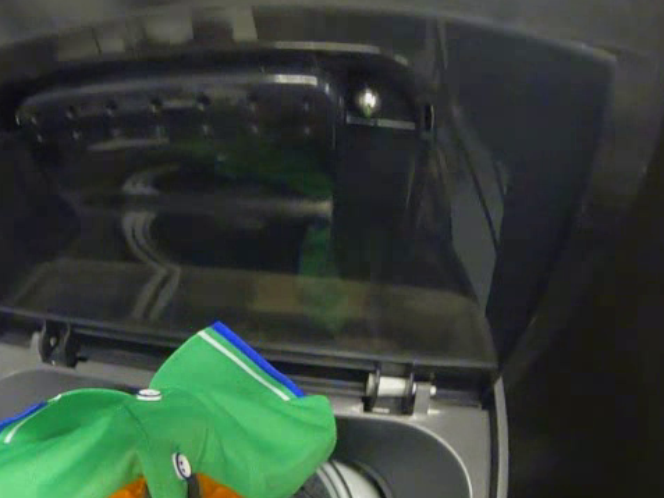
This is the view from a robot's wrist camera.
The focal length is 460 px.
Who's closer to the camera, the spot at (419, 105) or the spot at (390, 365)?
spot at (419, 105)
Is the lid located at (241, 189) less than 40 centimetres away from where the picture was taken?
Yes
What's the distance to the spot at (16, 9) from the camera position, in cm? Number only.
43.6
